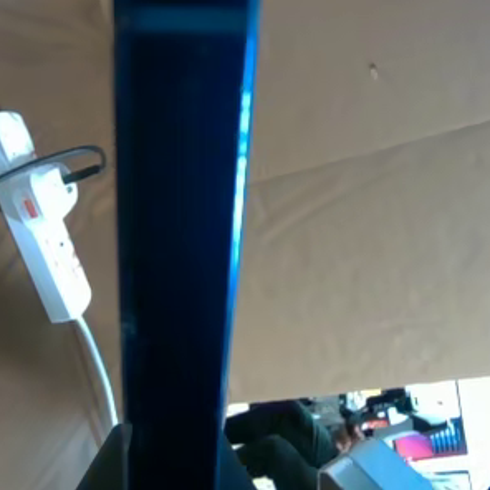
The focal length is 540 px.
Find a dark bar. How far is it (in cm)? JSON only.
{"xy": [187, 5], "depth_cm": 4.2}
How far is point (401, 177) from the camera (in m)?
0.790
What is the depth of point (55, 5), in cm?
70.2
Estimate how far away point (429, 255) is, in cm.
81.8
